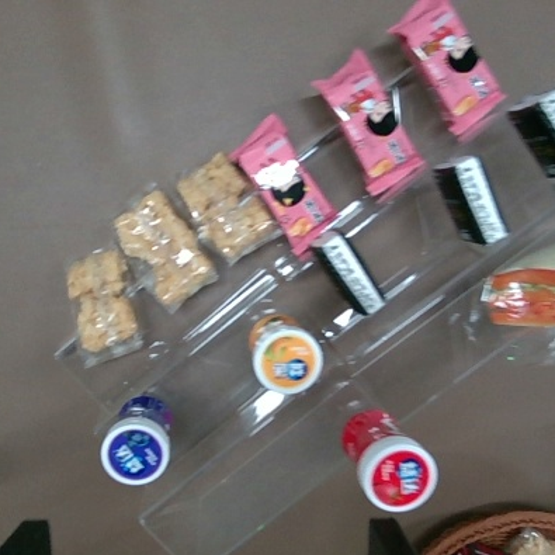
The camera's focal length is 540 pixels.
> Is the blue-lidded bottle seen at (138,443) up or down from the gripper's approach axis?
Down.
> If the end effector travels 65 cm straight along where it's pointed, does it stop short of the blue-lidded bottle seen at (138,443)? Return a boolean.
False
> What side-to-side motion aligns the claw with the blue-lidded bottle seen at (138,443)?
Left by 8.3 cm.
